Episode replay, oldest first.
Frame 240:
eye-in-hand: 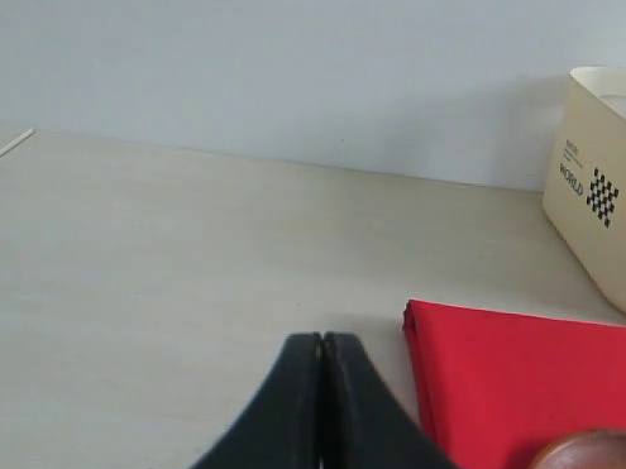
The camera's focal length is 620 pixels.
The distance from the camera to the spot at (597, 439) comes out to 32.3 cm.
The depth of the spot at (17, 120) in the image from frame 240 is 65.8 cm.
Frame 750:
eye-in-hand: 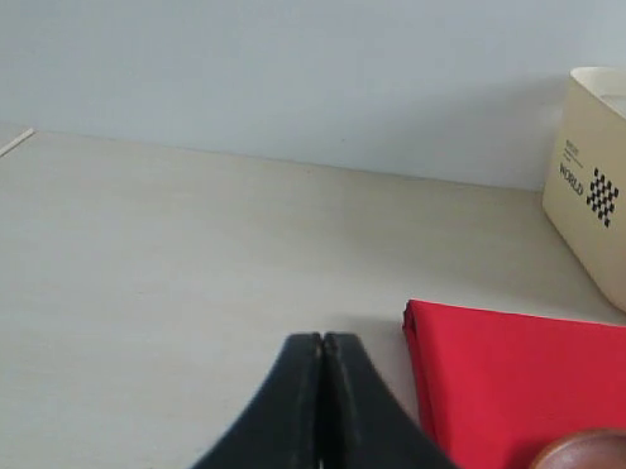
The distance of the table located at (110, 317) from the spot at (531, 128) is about 43.9 cm.
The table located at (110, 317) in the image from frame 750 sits 40.6 cm from the camera.
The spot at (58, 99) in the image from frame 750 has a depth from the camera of 64.1 cm.
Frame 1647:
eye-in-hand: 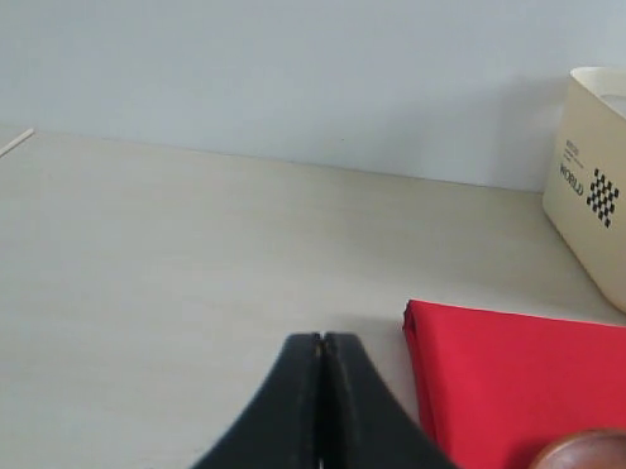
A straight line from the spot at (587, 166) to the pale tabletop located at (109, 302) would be 39.2 cm long.
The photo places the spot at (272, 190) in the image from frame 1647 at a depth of 59.8 cm.
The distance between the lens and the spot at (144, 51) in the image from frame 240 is 60.7 cm.
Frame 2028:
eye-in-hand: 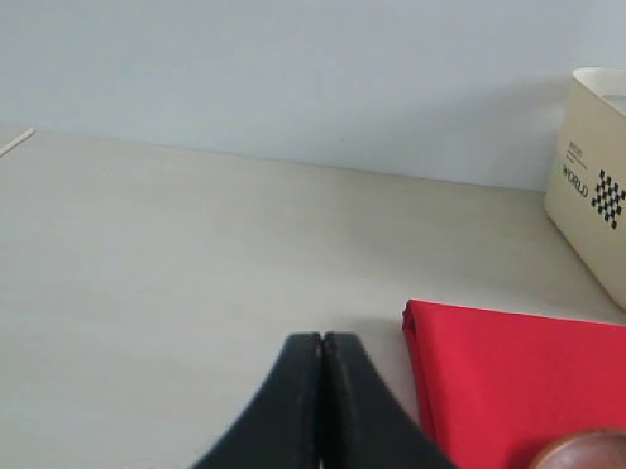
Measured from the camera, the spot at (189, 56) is 60.7 cm away.
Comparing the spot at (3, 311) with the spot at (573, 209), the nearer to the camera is the spot at (3, 311).
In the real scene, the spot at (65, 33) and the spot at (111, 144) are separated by 11.6 cm, point to point.
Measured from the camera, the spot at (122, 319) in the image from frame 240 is 40.6 cm away.
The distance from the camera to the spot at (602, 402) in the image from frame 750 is 36.0 cm.
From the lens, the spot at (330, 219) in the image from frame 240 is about 55.2 cm away.
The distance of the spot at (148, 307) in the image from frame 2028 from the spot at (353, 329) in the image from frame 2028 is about 13.9 cm.
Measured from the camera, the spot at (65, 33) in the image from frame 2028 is 60.7 cm away.
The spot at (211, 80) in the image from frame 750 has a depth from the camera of 61.8 cm.
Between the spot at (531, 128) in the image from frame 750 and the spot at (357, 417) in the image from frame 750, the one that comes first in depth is the spot at (357, 417) in the image from frame 750.
